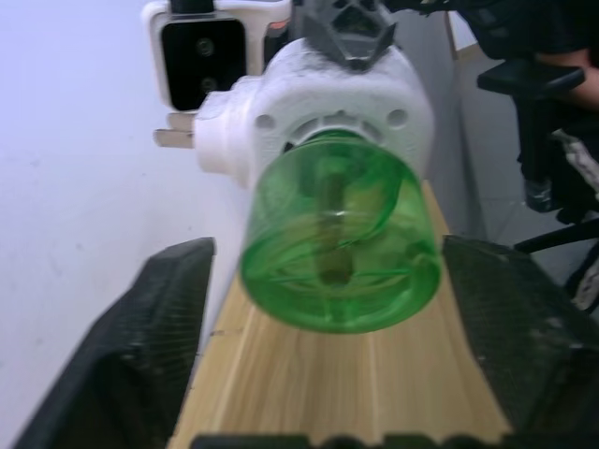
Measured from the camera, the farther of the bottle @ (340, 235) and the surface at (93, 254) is the surface at (93, 254).
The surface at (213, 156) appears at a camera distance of 120 mm.
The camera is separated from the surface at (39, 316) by 266 mm.
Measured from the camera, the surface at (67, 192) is 319 mm away.
